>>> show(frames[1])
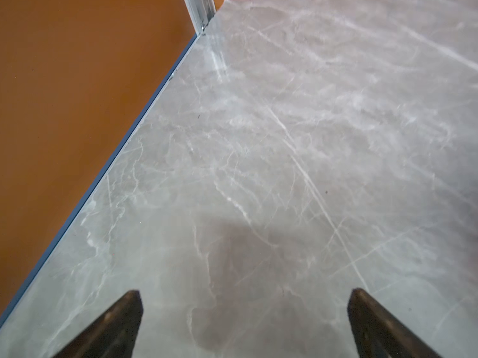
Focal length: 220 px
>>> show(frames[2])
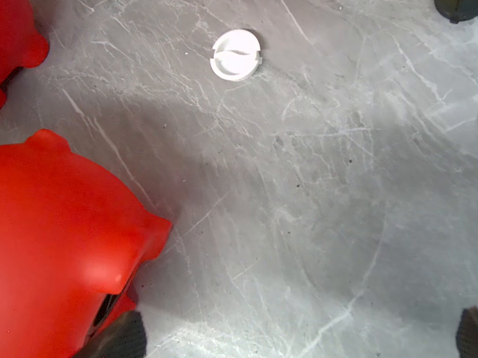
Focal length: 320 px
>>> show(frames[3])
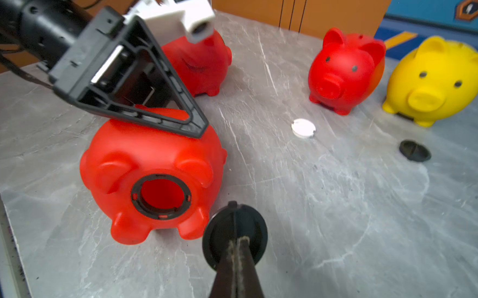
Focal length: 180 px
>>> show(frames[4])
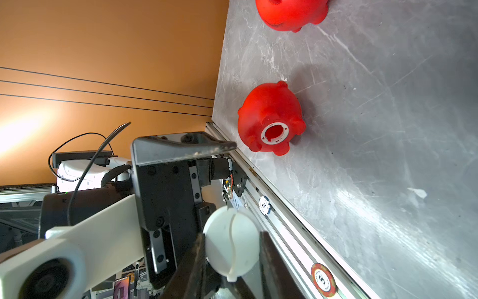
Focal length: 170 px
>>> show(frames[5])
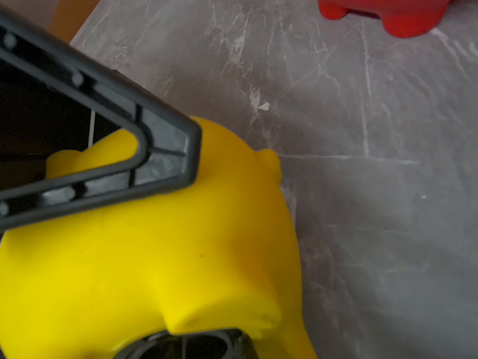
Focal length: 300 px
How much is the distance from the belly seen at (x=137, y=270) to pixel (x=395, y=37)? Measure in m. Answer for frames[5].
Around 0.175 m.
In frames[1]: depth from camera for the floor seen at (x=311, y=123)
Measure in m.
0.221 m from the camera.
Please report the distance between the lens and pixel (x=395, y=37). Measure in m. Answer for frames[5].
It's about 0.172 m away.
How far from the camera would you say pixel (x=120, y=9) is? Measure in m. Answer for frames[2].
Approximately 0.271 m.
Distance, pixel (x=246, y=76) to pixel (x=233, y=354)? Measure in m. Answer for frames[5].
0.173 m
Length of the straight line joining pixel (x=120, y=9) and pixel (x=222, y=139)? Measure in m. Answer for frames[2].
0.144 m or so.
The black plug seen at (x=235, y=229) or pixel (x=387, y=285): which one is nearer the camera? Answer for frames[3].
The closer one is the black plug seen at (x=235, y=229).
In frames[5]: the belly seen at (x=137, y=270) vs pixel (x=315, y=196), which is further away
The more distant is pixel (x=315, y=196).
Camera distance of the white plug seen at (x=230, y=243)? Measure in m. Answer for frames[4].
0.094 m.
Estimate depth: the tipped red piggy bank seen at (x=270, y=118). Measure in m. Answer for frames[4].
Close to 0.248 m.
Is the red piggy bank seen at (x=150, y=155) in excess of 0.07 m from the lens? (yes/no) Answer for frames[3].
Yes.
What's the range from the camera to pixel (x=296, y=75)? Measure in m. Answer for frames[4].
The depth is 0.314 m.
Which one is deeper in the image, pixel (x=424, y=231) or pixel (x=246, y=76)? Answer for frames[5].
That's pixel (x=246, y=76).
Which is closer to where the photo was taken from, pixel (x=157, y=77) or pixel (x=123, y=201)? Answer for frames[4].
Pixel (x=123, y=201), I think.
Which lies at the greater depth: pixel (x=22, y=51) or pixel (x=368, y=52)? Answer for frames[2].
Pixel (x=22, y=51) lies farther out.
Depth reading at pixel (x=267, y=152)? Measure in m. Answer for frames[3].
Around 0.258 m.
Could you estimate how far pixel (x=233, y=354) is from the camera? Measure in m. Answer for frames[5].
Looks like 0.093 m.
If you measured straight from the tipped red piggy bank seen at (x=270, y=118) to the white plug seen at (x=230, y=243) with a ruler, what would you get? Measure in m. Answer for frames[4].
Just about 0.186 m.
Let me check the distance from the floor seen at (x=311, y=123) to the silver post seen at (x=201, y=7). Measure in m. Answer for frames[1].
About 0.357 m, straight-line.
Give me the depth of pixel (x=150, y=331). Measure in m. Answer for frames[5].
The depth is 0.074 m.
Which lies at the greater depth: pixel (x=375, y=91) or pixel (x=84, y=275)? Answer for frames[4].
Pixel (x=375, y=91) is the more distant one.
